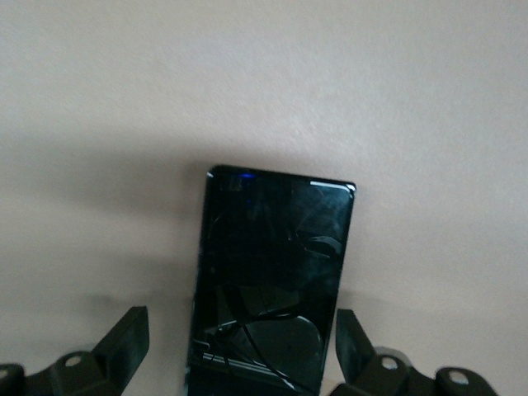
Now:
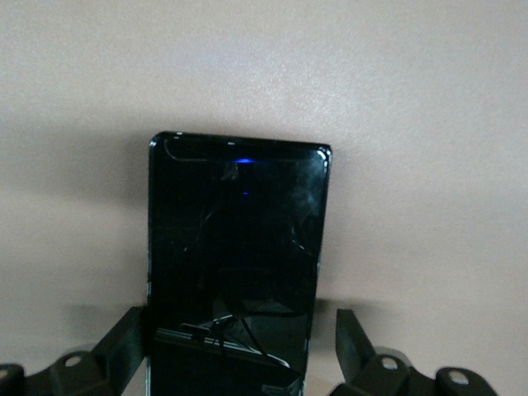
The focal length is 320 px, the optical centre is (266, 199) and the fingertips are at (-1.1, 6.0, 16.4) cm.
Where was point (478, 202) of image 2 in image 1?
[477, 232]
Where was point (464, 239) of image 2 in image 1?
[464, 263]
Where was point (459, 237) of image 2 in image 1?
[459, 261]
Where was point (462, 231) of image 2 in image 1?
[462, 256]
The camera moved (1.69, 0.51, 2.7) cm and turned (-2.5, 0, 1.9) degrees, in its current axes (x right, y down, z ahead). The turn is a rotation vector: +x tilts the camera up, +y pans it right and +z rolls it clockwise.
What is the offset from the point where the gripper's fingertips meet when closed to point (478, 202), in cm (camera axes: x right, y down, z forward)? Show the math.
In image 1: (477, 232)
Lens distortion: small
With the camera's turn undone = (477, 232) rotated by (2.5, 0, -1.9) degrees = (477, 211)
Parallax in y = 211 - 202 = 9 px, too small to triangulate
Depth by eye: about 14.4 cm
Right of the camera: about 9.7 cm
Down from the camera: about 0.1 cm
Offset = (right, down, depth) - fingertips = (9.7, 0.1, 14.4) - (-1.1, 6.0, 16.4) = (10.8, -5.9, -2.0) cm
Between the fingers? no
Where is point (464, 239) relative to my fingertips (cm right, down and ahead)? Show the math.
In image 1: (464, 263)
Lens distortion: small
With the camera's turn undone = (464, 263) rotated by (2.5, 0, -1.9) degrees = (464, 242)
Parallax in y = 242 - 239 = 3 px, too small to triangulate
Depth by eye: about 14.8 cm
Right of the camera: about 9.3 cm
Down from the camera: about 1.9 cm
Offset = (right, down, depth) - fingertips = (9.3, 1.9, 14.8) - (-1.1, 6.0, 16.4) = (10.4, -4.1, -1.6) cm
Between the fingers? no
